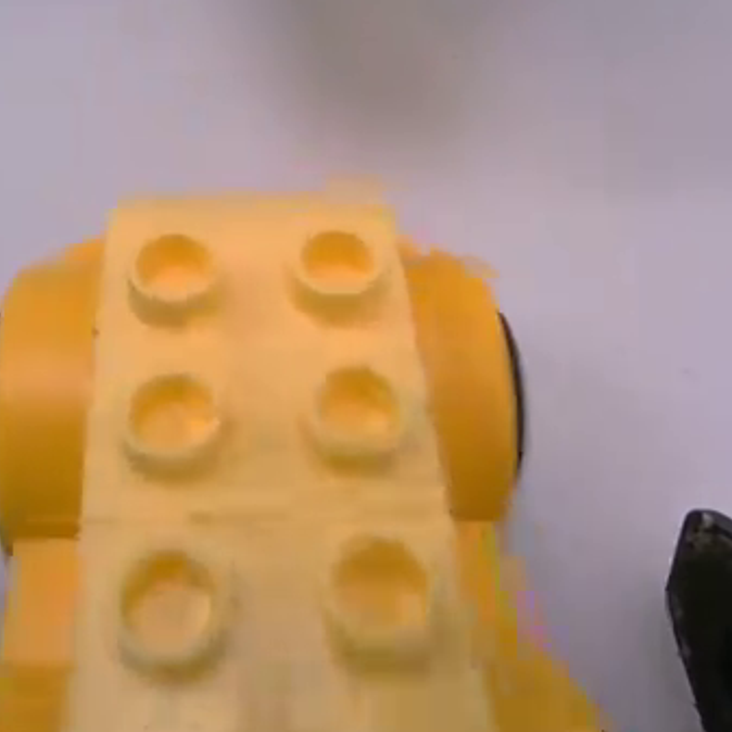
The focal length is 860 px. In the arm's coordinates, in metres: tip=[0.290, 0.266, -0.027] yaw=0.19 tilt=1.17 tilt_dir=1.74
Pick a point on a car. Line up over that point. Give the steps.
Car: at (257, 463)
Spot straight below the gripper: (265, 565)
Gap right in the image ≈ -0.001 m
Gap up in the image ≈ -0.002 m
Image right, in the arm's axes = (cos(yaw), sin(yaw)) = (cos(0.19), sin(0.19)) = (0.982, 0.189)
Image up, in the arm's axes = (-sin(yaw), cos(yaw)) = (-0.189, 0.982)
Move = gap right × image right + gap up × image up = -0.001 × (0.982, 0.189) + (-0.002) × (-0.189, 0.982) = (-0.001, -0.002) m
New position = tip + move = (0.290, 0.266) + (-0.001, -0.002) = (0.289, 0.264) m
Distance to move = √((-0.001)² + (-0.002)²) = 0.002 m
Lined up to begin with (within 0.02 m)? 0.002 < 0.02, so yes
